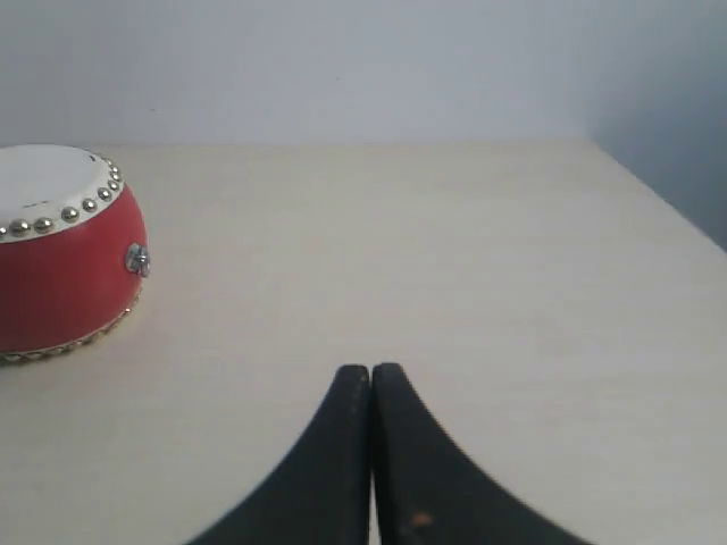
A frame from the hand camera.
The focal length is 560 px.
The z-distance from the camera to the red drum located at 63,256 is 325 millimeters.
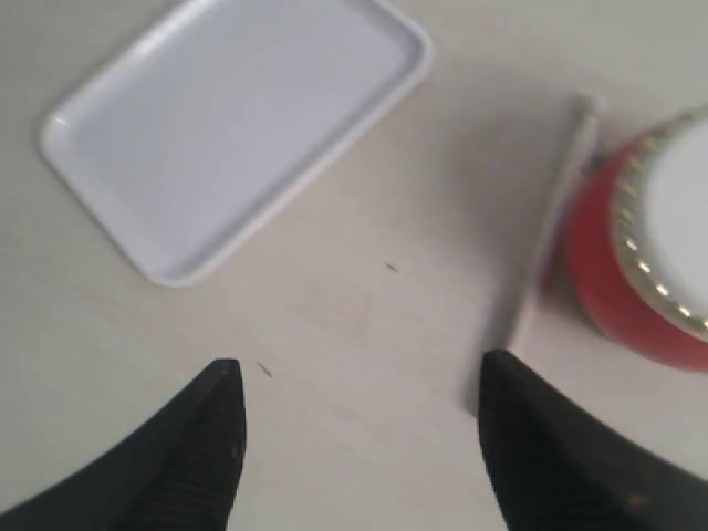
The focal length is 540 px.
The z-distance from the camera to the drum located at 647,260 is 242 millimeters.
